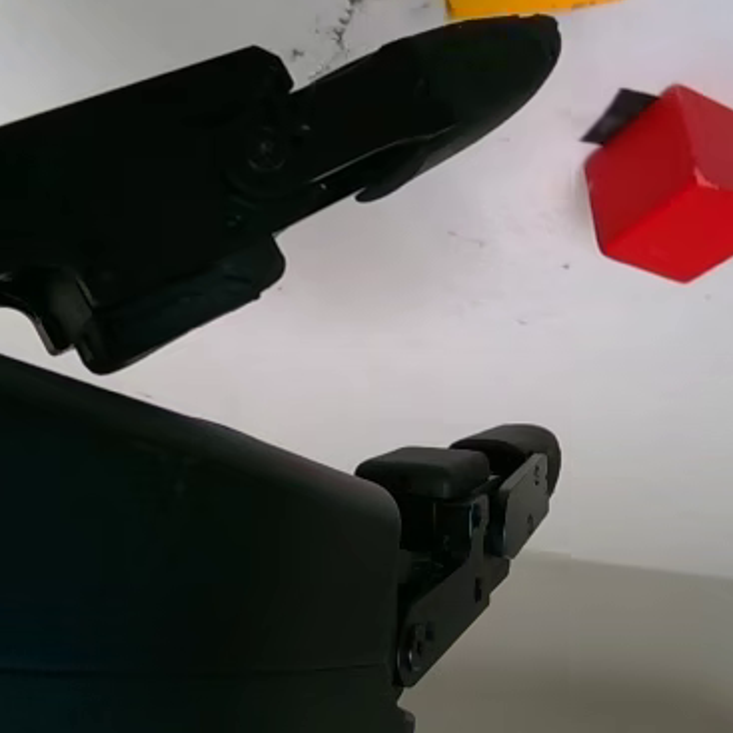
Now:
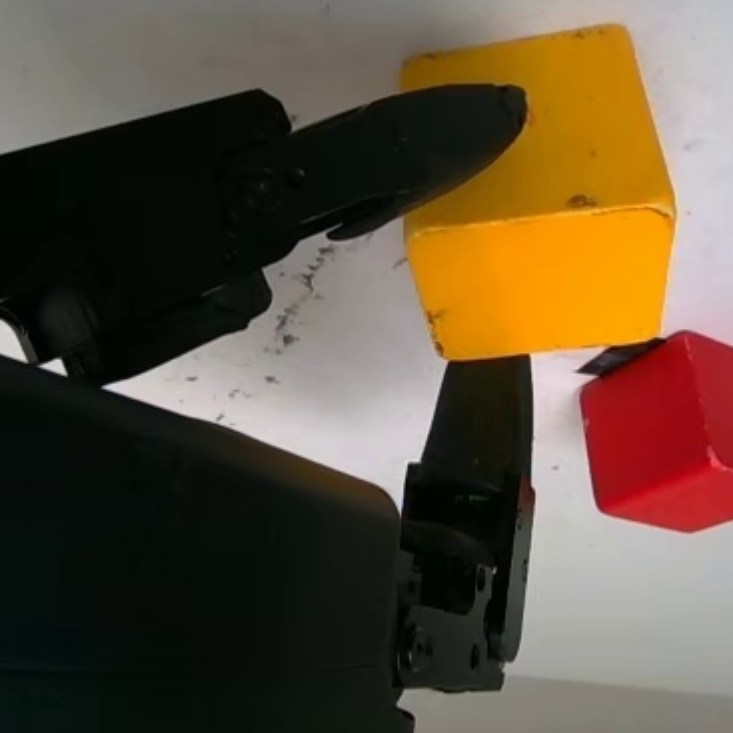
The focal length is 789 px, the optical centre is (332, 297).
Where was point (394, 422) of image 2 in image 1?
[419, 211]
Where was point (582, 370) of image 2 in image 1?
[586, 138]
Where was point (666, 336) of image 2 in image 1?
[659, 93]
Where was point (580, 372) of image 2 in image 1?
[584, 141]
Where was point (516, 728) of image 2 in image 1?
[539, 612]
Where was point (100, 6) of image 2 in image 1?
out of view
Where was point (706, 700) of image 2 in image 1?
[723, 590]
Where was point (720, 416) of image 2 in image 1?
[706, 149]
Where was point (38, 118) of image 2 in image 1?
out of view
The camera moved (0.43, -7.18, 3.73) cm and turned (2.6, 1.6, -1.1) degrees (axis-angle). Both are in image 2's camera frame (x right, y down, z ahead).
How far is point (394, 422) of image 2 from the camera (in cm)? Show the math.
Match in image 1: (419, 211)
Lens distortion: small
With the camera's turn undone = (419, 211) rotated by (-2.6, -1.6, 1.1) degrees = (398, 249)
Parallax in y = 249 - 422 = -173 px
Pixels from centre = 249 - 297 = -48 px
Depth = (focal length * move down - pixels from centre * move ahead) / parallax = (789 * (-7.18) - (-48) * 3.73) / (-173) = (-5665.02 - (-179.04)) / (-173) = -5485.98 / (-173) = 31.7 cm
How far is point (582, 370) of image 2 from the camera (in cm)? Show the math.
Match in image 1: (586, 138)
Lens distortion: small
With the camera's turn undone = (586, 138) rotated by (-2.6, -1.6, 1.1) degrees = (563, 181)
Parallax in y = 181 - 370 = -189 px
Pixels from centre = 181 - 297 = -116 px
Depth = (focal length * move down - pixels from centre * move ahead) / parallax = (789 * (-7.18) - (-116) * 3.73) / (-189) = (-5665.02 - (-432.68)) / (-189) = -5232.34 / (-189) = 27.7 cm
